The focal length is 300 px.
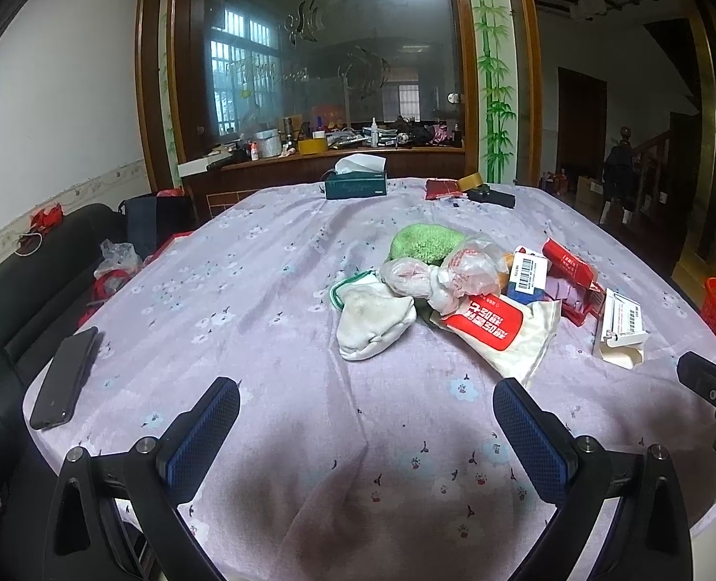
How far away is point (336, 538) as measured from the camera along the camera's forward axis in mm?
116

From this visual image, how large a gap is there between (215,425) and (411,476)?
4.74 inches

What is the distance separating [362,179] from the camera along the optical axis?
26.13 inches

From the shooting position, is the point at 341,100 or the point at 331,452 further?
the point at 341,100

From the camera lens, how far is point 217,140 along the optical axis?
4.058 ft

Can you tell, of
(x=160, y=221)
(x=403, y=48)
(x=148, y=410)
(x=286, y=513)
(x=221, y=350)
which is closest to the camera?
(x=286, y=513)

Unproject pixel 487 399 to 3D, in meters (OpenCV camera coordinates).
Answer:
(0.093, 0.079, 0.192)

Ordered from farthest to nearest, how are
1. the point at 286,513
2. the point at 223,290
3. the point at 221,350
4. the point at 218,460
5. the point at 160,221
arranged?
the point at 160,221 > the point at 223,290 > the point at 221,350 > the point at 218,460 > the point at 286,513

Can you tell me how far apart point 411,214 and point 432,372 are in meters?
0.393

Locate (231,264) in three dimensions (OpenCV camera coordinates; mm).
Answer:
(-192, -39, 426)

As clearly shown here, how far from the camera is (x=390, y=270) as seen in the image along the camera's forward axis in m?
0.236

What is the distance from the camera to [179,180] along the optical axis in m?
1.258

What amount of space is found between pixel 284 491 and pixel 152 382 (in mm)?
172

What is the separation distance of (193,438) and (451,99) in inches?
48.66

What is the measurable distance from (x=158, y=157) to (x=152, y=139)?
0.110 m

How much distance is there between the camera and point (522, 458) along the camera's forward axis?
74 mm

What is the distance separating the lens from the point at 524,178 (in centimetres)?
99.1

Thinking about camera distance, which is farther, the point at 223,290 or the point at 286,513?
the point at 223,290

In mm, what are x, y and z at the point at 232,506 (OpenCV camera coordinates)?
(-76, 129, 133)

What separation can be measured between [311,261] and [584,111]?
518.9 cm

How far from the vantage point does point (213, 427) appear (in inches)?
3.22

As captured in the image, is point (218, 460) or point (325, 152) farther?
point (325, 152)

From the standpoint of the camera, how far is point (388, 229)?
1.627 ft
